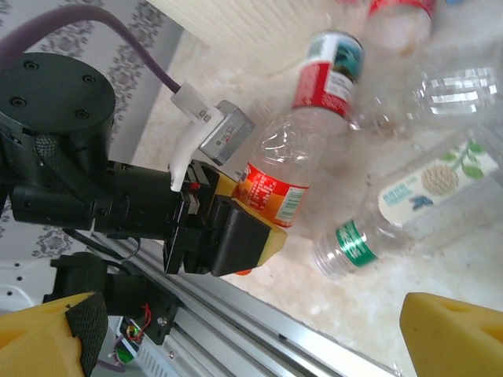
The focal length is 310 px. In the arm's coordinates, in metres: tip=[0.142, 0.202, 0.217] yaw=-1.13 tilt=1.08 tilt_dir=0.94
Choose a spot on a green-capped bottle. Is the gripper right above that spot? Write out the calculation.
Green-capped bottle: pixel (408, 208)
Going straight down, the gripper lands at: (436, 323)
Offset right in the picture: about 0.012 m, ignoring height (the point only appears left of the landing spot because of the viewpoint)
Offset up in the picture: about 0.075 m
Picture right, in the arm's axes = (cos(yaw), sin(yaw)) = (cos(-1.13), sin(-1.13)) = (0.427, -0.904)
Picture up, in the arm's axes = (-sin(yaw), cos(yaw)) = (0.904, 0.427)
Move = offset right * picture right + offset up * picture up = 0.012 * (0.427, -0.904) + 0.075 * (0.904, 0.427) = (0.073, 0.021) m
New position = tip + move = (0.142, 0.202) + (0.073, 0.021) = (0.215, 0.223) m
Length of the move = sqrt(0.073^2 + 0.021^2) = 0.076 m
Lined up (within 0.02 m)? 0.076 >= 0.02, so no
